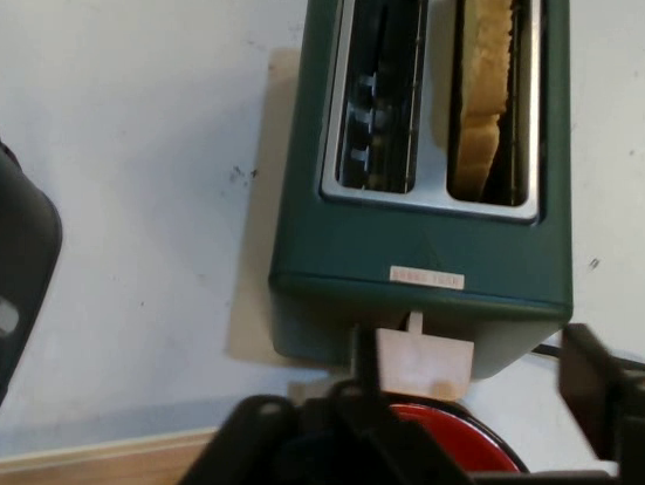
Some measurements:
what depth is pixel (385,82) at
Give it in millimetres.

407 mm

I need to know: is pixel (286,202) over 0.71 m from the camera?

nope

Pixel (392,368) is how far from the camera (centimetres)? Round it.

29 cm

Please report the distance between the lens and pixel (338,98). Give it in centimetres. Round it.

32 cm

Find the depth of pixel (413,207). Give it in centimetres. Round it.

30 cm

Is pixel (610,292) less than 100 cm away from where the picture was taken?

yep

